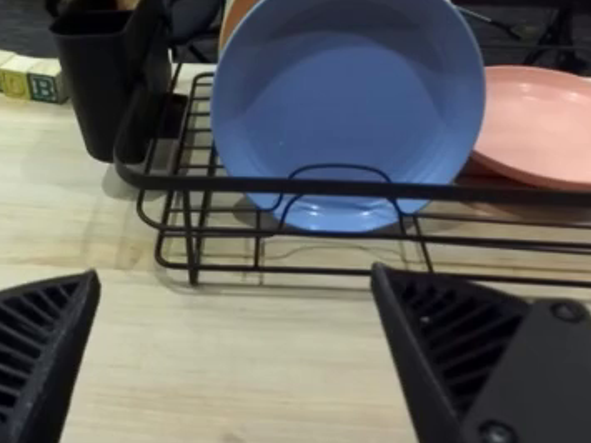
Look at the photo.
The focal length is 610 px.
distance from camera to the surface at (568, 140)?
20.5 inches.

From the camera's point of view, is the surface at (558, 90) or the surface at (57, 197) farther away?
The surface at (558, 90).

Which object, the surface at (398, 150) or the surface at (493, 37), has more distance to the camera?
The surface at (493, 37).

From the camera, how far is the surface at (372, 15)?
15.4 inches.

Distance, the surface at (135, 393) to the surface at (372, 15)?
10.6 inches.

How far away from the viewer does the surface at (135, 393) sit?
12.9 inches.

